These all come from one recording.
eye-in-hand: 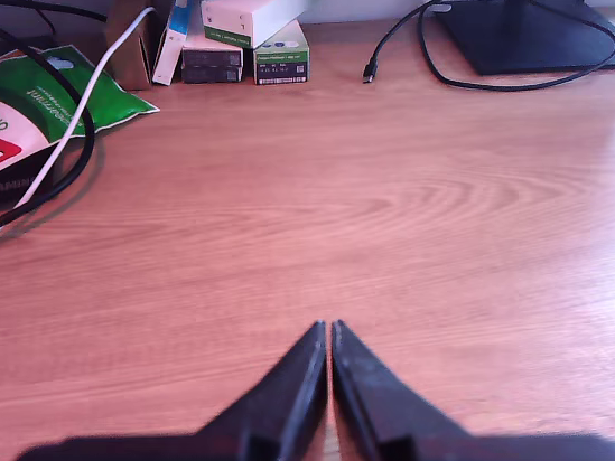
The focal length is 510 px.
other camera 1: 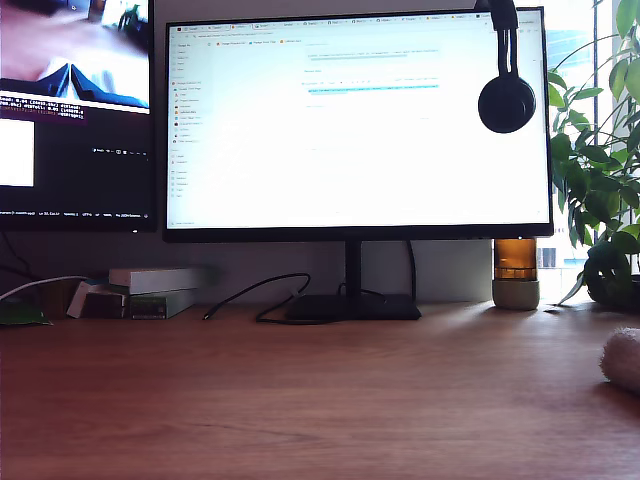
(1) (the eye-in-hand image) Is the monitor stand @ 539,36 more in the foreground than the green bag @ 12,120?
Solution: nope
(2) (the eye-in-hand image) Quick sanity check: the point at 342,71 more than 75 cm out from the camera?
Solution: nope
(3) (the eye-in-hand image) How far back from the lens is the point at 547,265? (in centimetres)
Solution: ~29.2 cm
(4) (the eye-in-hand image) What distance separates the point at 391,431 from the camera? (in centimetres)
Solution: ~7.9 cm
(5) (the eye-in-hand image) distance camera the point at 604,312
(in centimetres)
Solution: ~26.7 cm
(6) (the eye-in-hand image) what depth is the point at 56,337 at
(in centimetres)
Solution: ~25.8 cm
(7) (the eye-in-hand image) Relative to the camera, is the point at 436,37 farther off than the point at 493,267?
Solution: yep
